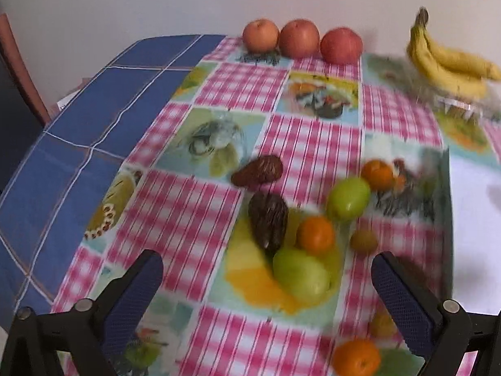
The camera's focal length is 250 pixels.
For a person facing the camera, which one is on their left, the tangerine at [357, 359] or the wrinkled dark date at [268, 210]?
Options: the wrinkled dark date | the tangerine
the tangerine
Which has less clearance from the photo's top edge, the wrinkled dark date or the tangerine at [357, 359]?
Options: the tangerine | the wrinkled dark date
the wrinkled dark date
With x increasing to the right across the image, is the x-coordinate of the wrinkled dark date less than that of the tangerine at [357, 359]?
Options: yes | no
yes
